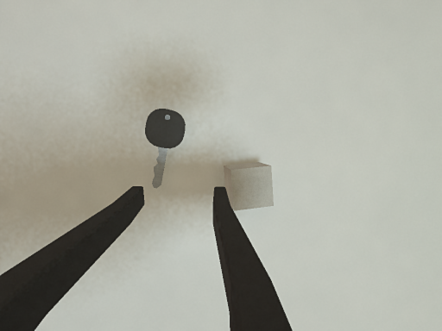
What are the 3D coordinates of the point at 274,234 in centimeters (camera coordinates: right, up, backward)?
(4.4, -5.7, -20.6)

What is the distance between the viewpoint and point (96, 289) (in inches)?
7.40

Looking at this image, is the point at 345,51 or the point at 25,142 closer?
the point at 25,142

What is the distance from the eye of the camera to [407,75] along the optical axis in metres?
0.210

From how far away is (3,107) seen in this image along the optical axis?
166 millimetres

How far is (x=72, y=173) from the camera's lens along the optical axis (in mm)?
177

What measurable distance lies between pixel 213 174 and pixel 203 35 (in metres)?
0.102

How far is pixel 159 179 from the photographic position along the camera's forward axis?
0.184 m

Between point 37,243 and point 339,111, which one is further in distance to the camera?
point 339,111

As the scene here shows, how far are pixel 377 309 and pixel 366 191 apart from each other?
0.372 feet

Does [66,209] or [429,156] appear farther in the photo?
[429,156]

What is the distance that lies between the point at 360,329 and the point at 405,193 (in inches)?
5.14

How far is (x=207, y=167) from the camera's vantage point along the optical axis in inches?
7.54

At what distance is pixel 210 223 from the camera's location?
19.7 cm

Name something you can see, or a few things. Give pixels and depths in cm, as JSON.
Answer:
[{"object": "cube", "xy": [249, 185], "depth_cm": 16.9}, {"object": "key", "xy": [163, 137], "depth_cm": 18.1}]

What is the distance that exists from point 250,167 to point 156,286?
11.9 centimetres

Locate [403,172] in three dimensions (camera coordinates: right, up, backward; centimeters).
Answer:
(16.0, -0.6, -22.0)

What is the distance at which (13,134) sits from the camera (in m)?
0.169
